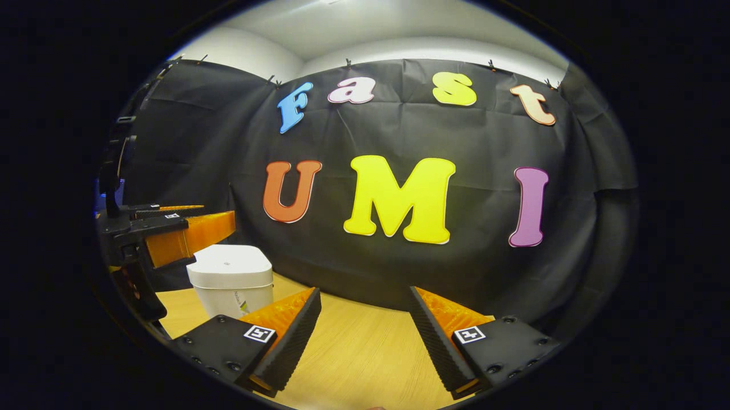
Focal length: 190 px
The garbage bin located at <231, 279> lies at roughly 280 mm from the camera.
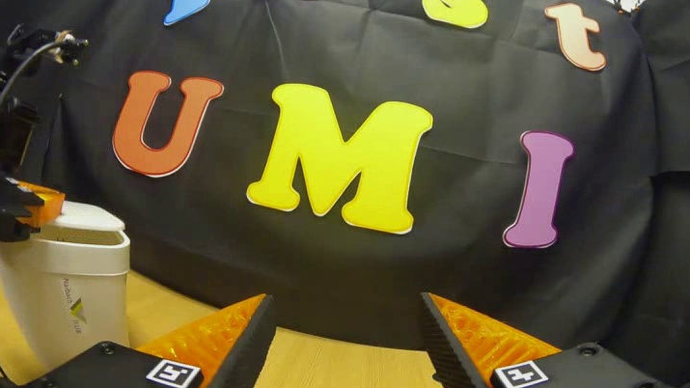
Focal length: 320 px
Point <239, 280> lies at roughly 663 mm from the camera.
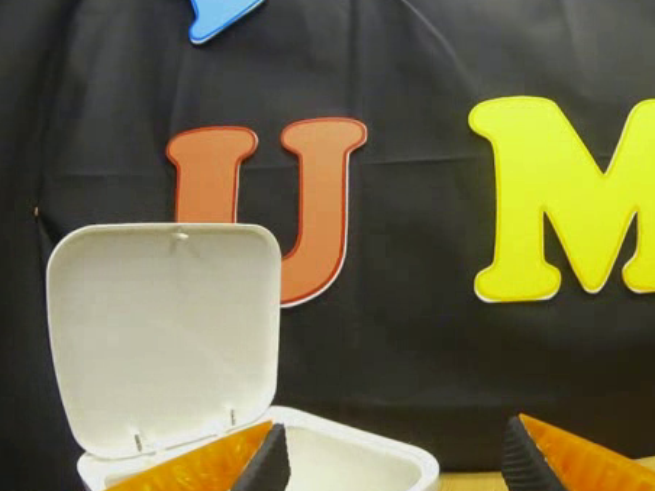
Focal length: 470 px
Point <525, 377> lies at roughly 534 mm from the camera.
